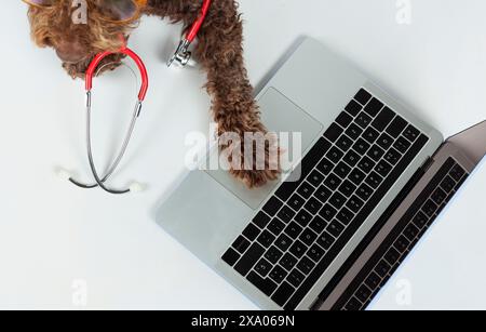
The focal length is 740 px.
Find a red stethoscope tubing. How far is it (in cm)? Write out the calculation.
Location: (122, 52)
Endpoints: (90, 64), (147, 75)
Apparent size = √((147 - 90)² + (75 - 64)²) = 58 px
Real size ≈ 7.0 cm
Distance from the camera = focal length × real size / apparent size = 740 × 7.0 / 58 = 89.3 cm
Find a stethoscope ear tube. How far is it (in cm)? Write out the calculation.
Location: (129, 132)
Endpoints: (102, 188), (123, 47)
Apparent size = √((123 - 102)² + (188 - 47)²) = 143 px
Real size ≈ 17.5 cm
Distance from the camera = focal length × real size / apparent size = 740 × 17.5 / 143 = 90.6 cm
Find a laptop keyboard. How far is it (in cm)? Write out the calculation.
Location: (325, 201)
Endpoints: (256, 286), (396, 115)
Apparent size = √((396 - 256)² + (286 - 115)²) = 221 px
Real size ≈ 27.2 cm
Distance from the camera = focal length × real size / apparent size = 740 × 27.2 / 221 = 91.1 cm
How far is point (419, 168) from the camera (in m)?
0.93
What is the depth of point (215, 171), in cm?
92.5
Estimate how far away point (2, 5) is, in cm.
92.8
